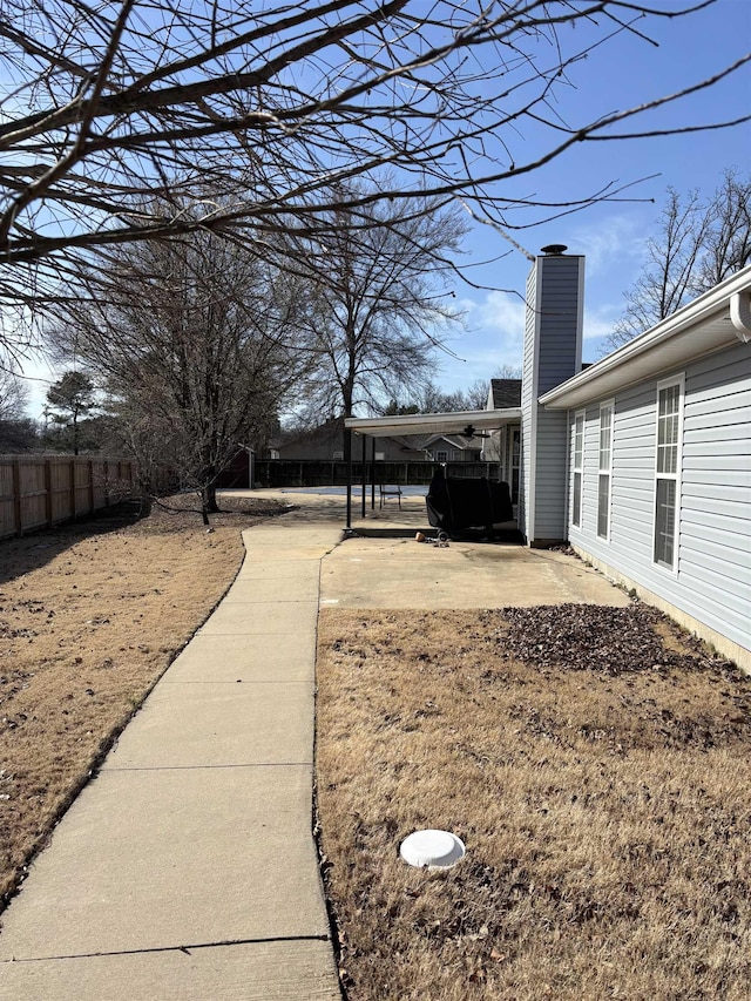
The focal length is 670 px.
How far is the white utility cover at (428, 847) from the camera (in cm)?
270.1
